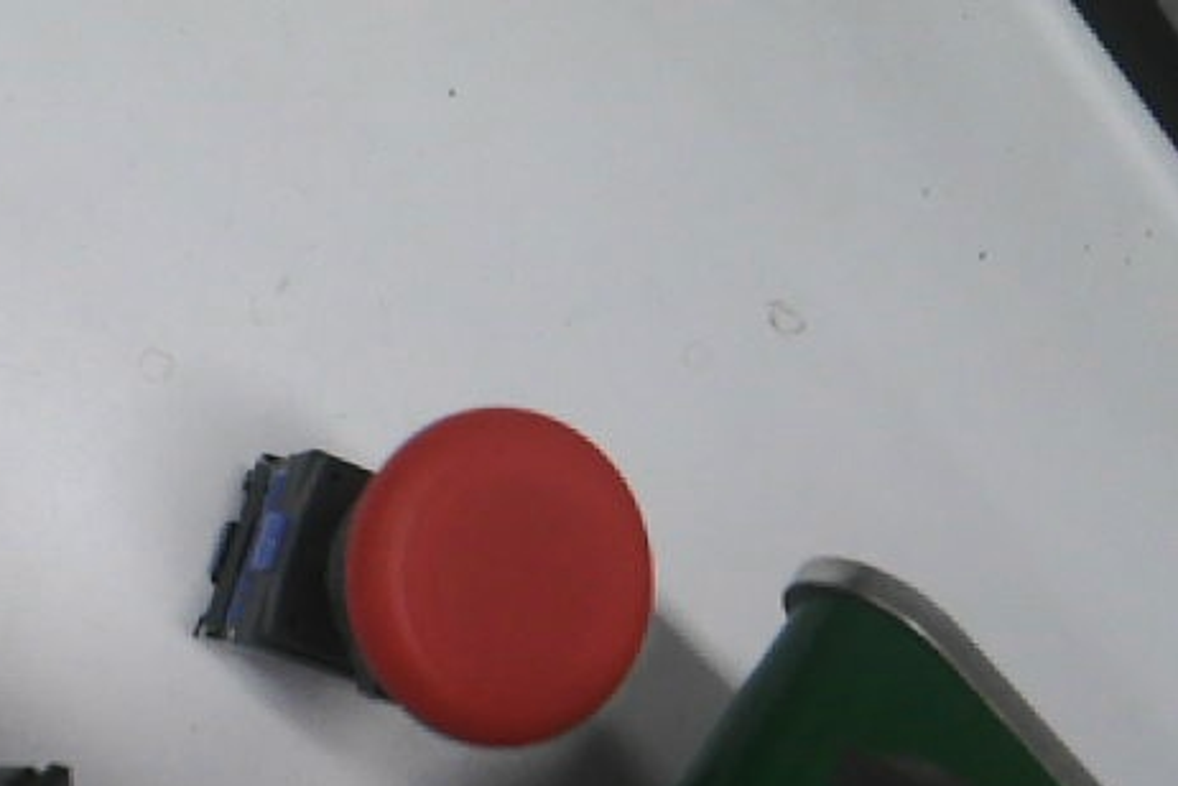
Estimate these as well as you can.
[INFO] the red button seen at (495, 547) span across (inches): 1.5
